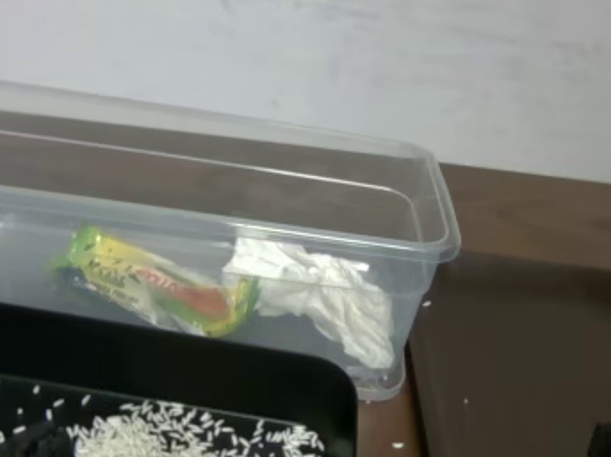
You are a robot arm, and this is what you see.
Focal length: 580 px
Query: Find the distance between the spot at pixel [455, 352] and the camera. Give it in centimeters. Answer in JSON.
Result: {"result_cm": 36.8}
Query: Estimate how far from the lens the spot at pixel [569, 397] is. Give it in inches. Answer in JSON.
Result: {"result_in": 13.6}
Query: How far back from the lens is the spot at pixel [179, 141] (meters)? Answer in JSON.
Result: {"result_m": 0.393}
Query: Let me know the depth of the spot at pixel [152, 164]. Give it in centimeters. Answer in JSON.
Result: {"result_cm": 40.0}
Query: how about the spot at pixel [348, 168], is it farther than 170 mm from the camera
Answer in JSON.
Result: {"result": true}
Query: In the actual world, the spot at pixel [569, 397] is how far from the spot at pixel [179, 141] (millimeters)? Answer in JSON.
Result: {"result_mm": 299}
